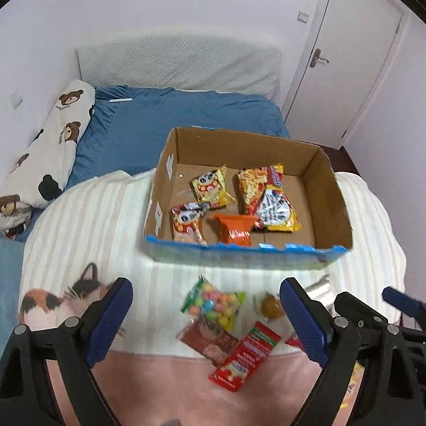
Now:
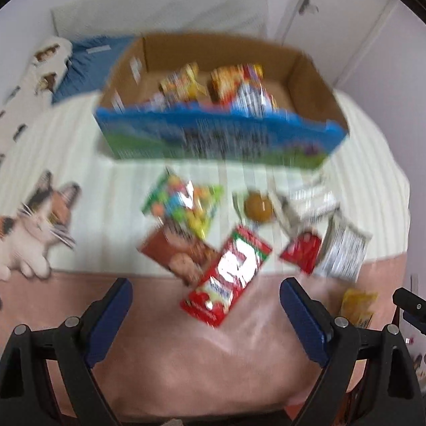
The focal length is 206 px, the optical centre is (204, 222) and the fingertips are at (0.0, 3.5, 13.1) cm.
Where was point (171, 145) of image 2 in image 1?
[206, 259]
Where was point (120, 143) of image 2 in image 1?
[164, 256]
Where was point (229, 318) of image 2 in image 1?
[244, 386]
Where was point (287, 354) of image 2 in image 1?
[287, 408]
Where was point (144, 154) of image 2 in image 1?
[182, 261]
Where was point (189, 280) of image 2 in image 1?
[217, 361]
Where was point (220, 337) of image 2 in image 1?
[237, 399]
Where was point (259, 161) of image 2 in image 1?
[276, 268]
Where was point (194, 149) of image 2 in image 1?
[225, 262]
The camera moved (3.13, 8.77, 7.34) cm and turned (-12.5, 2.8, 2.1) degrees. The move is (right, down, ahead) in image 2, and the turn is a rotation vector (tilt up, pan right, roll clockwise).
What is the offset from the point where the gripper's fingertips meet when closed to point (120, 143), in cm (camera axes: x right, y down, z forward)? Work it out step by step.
Same point in image 1: (164, 256)
Lens distortion: too large to triangulate
Depth ≈ 23.2 cm
Right of the camera ≈ -10.6 cm
Down from the camera ≈ -10.0 cm
From the fingertips = (right, down, depth) − fingertips = (-10.6, -10.0, 23.2) − (0.0, 3.5, 13.1) = (-10.6, -13.5, 10.1) cm
Between the fingers? no
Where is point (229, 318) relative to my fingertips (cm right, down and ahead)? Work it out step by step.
Same point in image 1: (244, 386)
Lens distortion: too large to triangulate
Depth ≈ 23.6 cm
Right of the camera ≈ 3.2 cm
Down from the camera ≈ 12.0 cm
From the fingertips = (right, down, depth) − fingertips = (3.2, 12.0, 23.6) − (0.0, 3.5, 13.1) = (3.2, 8.5, 10.5) cm
Between the fingers? no
